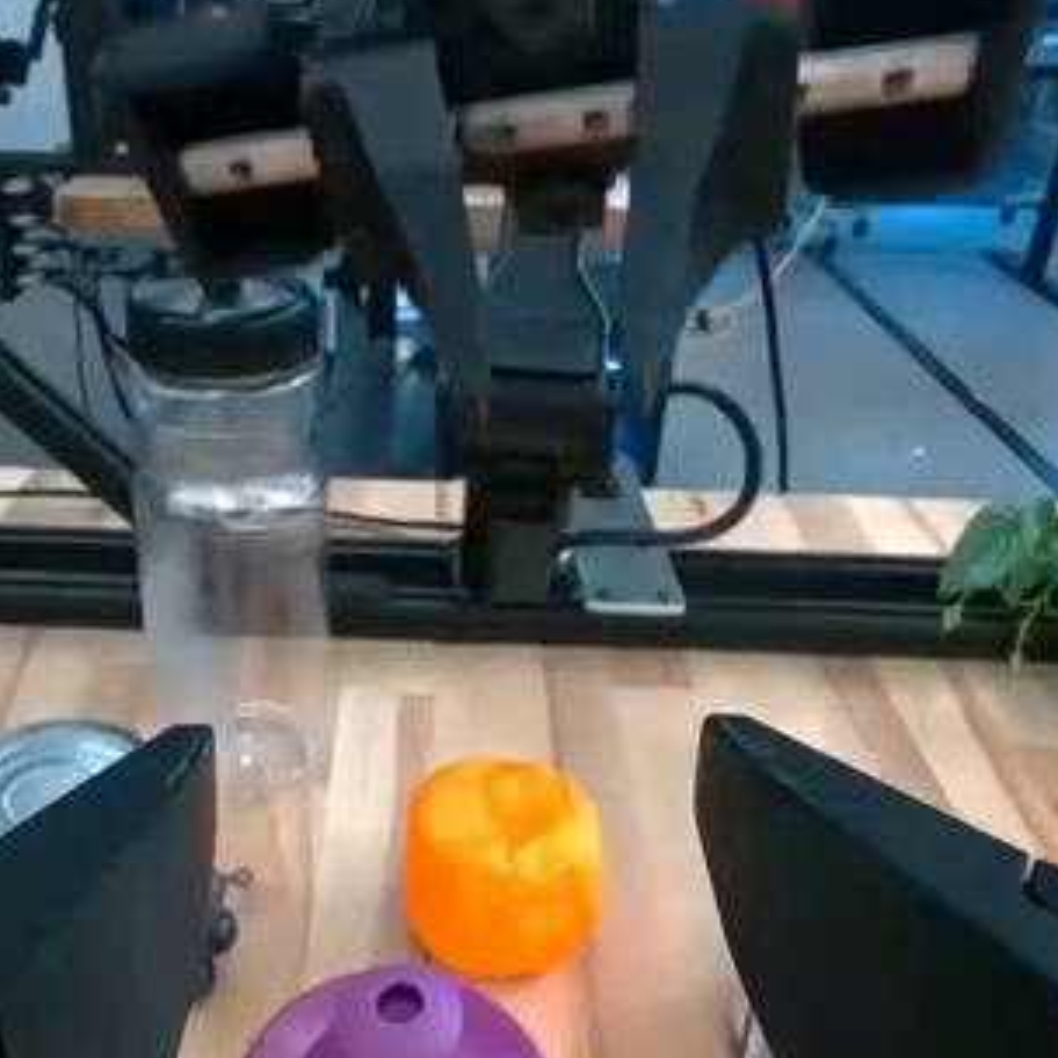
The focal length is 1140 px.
Suppose a light puff of air blows the orange fruit at (506,843) slightly toward the camera's right. Do the orange fruit at (506,843) and the small tin can at (43,756) end up closer together or further apart?
further apart

To increase the gap between the cap at (214,335) and the orange fruit at (506,843) by moving only the cap at (214,335), do I sweep it left or right in the image?
left

Which way should the cap at (214,335) be pushed to move it toward the nearest side edge of the photo, right or left?
left

Zoomed in at the top of this image and scrolling down, which of the cap at (214,335) or the small tin can at (43,756) comes into view first?
the cap

Cutting away the image from the top down, is the cap at (214,335) gone before the small tin can at (43,756)?
yes

